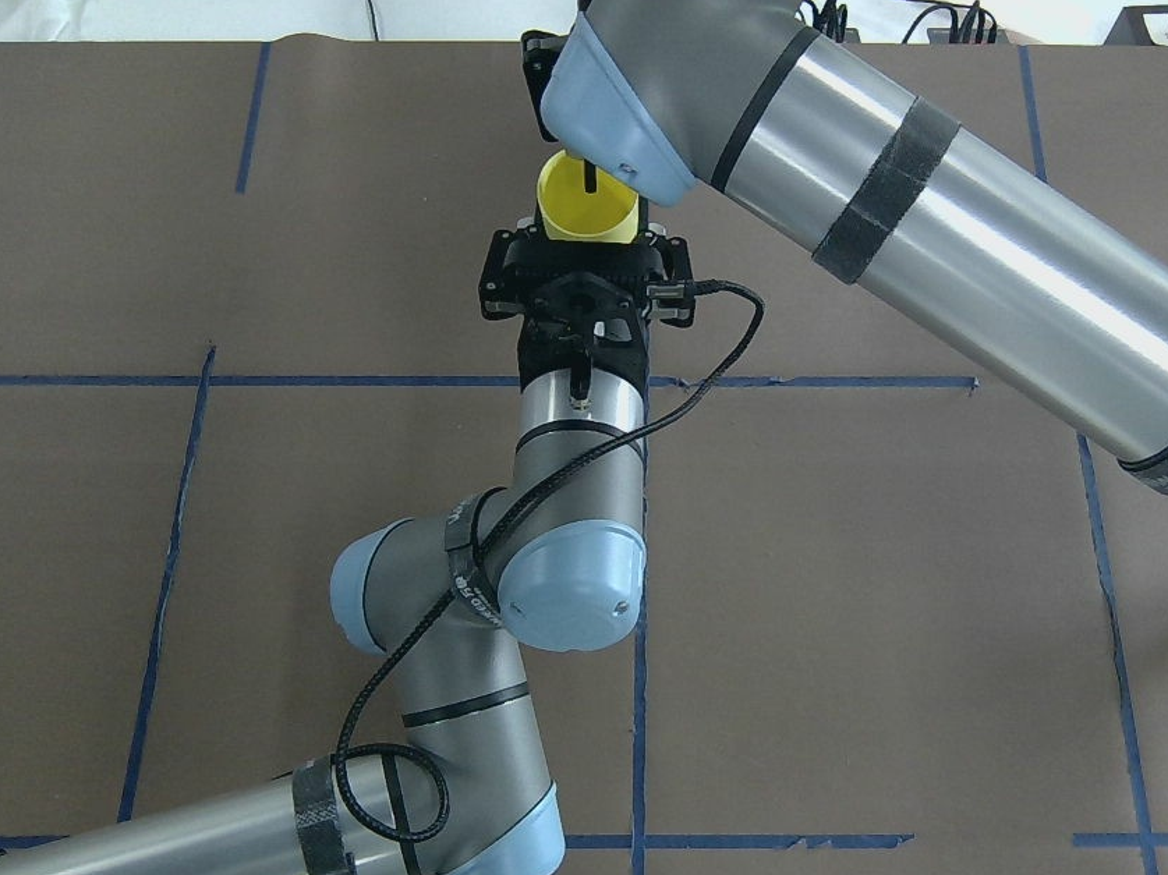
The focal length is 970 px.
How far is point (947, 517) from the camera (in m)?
0.854
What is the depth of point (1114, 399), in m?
0.397
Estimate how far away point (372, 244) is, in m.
0.944
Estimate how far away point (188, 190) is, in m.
0.970
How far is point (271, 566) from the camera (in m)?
0.830
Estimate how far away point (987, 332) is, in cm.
40.2
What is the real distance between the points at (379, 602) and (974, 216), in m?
0.377
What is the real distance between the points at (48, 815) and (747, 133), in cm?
74.4
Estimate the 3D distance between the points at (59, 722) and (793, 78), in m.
0.757
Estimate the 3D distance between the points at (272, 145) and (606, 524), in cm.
69.9
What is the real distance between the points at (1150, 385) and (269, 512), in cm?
71.3
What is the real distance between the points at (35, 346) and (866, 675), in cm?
80.5
